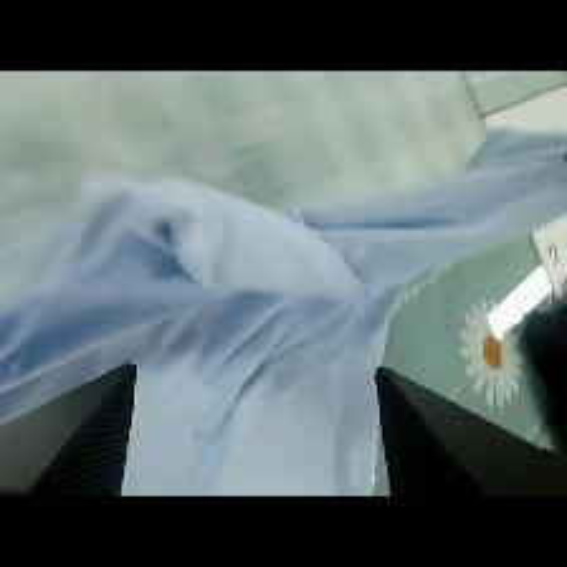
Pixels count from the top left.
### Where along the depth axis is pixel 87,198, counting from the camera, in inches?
15.1 in

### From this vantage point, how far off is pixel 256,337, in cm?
44.8 cm

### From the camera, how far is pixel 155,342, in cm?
39.5 cm

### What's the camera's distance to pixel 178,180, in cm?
43.2 cm

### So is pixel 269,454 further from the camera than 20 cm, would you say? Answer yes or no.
yes

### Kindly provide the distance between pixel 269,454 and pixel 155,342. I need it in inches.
4.6 in

